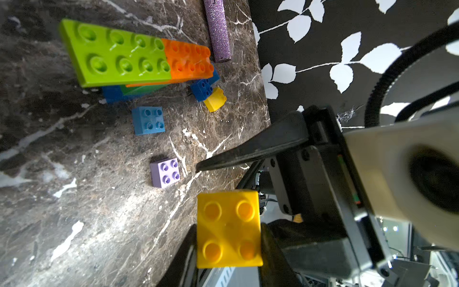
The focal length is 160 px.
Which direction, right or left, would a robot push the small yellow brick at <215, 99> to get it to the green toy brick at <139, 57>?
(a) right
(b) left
b
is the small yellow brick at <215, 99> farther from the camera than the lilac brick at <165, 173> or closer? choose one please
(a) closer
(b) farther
b
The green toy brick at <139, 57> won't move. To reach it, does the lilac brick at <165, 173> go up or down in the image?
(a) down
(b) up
b
